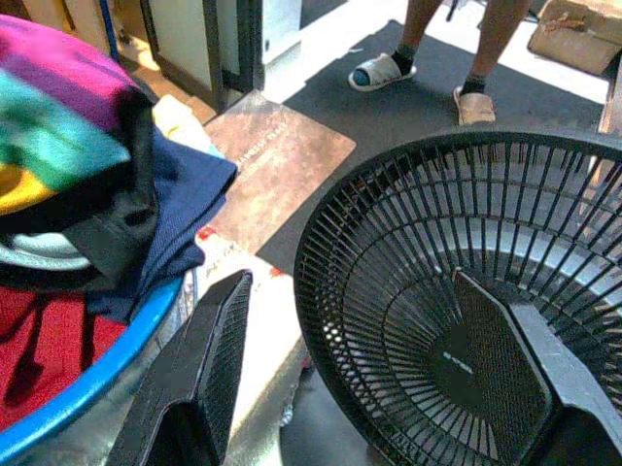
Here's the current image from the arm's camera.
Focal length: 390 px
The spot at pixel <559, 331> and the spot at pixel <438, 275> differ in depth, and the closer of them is the spot at pixel <559, 331>.
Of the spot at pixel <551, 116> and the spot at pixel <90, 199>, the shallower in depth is the spot at pixel <90, 199>.
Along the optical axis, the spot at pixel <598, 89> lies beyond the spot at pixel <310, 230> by 43.8 inches.
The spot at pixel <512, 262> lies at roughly 8.2 inches from the camera.
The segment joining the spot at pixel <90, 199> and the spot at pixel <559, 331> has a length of 9.7 inches.
